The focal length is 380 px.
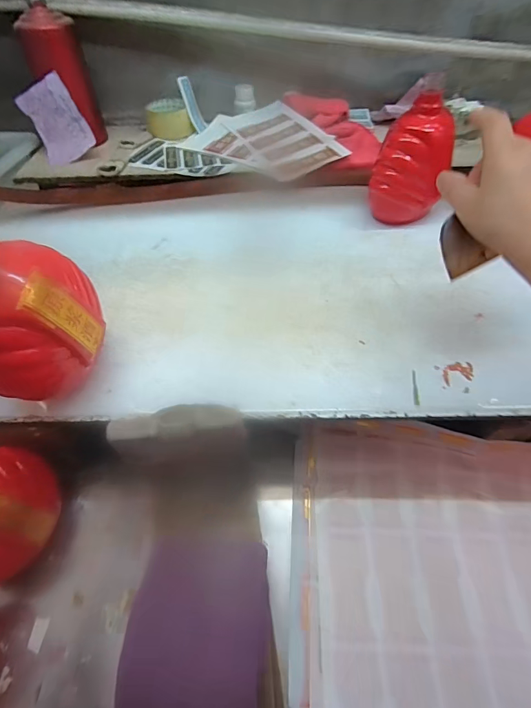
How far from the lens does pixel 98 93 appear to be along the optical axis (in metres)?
0.744

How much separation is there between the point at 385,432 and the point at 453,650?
0.699 feet

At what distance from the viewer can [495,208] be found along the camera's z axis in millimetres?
300

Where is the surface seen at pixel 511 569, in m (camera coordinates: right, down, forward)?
(0.259, 0.227, 0.403)

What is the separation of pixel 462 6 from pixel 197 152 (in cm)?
49.7

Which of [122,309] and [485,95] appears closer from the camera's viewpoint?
[122,309]

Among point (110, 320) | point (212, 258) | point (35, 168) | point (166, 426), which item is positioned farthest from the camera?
point (35, 168)

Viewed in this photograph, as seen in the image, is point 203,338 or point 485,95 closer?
point 203,338

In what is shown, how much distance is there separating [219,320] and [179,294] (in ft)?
0.231

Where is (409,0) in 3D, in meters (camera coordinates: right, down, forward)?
(0.233, -0.574, 0.623)

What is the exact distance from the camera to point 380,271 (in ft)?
1.617

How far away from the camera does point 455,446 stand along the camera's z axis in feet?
1.470

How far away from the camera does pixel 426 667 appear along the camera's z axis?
35.5 centimetres

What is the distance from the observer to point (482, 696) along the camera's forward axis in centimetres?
34.4

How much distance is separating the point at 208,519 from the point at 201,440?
9.4 cm

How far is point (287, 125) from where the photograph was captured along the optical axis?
0.675m

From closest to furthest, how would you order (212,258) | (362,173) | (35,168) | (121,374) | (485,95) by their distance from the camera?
(121,374) → (212,258) → (362,173) → (35,168) → (485,95)

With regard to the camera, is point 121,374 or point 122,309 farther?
point 122,309

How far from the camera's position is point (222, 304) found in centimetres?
45.5

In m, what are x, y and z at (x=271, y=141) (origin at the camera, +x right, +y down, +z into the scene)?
(0.010, -0.362, 0.652)

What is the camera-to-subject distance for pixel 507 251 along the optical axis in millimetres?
288

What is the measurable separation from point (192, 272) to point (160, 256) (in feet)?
0.197

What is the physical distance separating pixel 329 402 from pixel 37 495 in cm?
32.1
